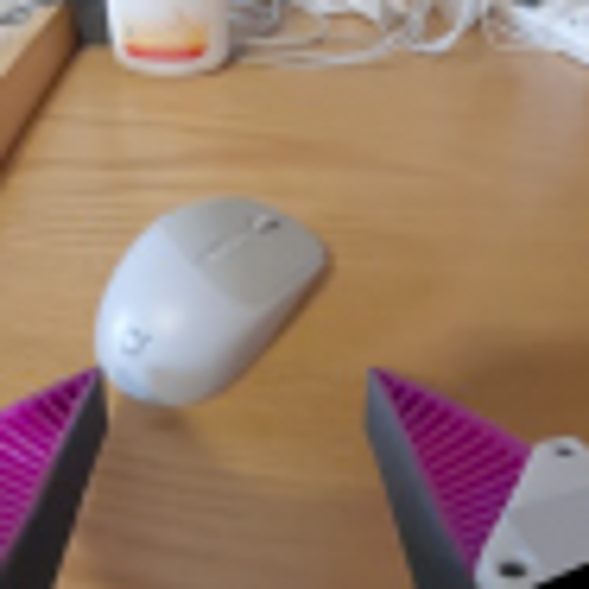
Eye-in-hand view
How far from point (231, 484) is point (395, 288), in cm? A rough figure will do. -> 12 centimeters
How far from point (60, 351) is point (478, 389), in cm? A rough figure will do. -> 18 centimeters
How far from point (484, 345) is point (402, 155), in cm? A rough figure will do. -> 14 centimeters
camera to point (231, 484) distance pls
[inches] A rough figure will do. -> 8 inches
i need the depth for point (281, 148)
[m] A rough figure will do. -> 0.32 meters
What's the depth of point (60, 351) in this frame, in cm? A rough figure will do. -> 23 centimeters
